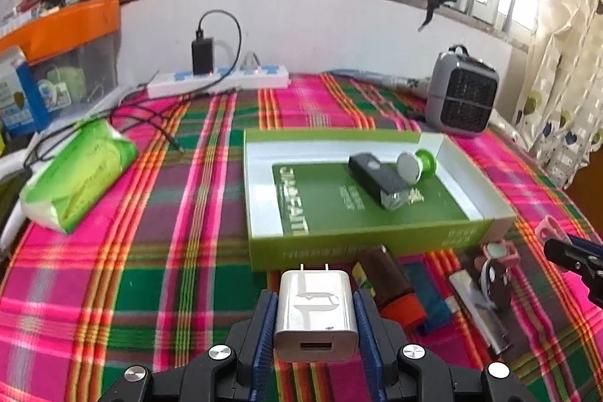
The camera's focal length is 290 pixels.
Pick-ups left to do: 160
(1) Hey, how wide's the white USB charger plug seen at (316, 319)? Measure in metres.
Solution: around 0.029m
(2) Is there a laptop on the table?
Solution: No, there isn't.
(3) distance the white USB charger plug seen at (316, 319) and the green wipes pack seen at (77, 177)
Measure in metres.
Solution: around 0.260m
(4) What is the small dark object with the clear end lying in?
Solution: It is lying in the open green and white box.
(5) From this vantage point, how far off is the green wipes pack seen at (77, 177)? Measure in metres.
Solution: around 0.203m
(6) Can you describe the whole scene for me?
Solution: A gripper holds a white USB charger plug above a table covered with a bright plaid cloth. An open green and white box with a few small items in it sits in the middle, with more small items in front of it. Around it are a green soft pack, a power strip with black cables, and a small grey appliance near a curtain.
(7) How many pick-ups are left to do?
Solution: 160 pick-ups
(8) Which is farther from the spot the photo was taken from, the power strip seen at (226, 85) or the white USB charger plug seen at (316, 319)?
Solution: the power strip
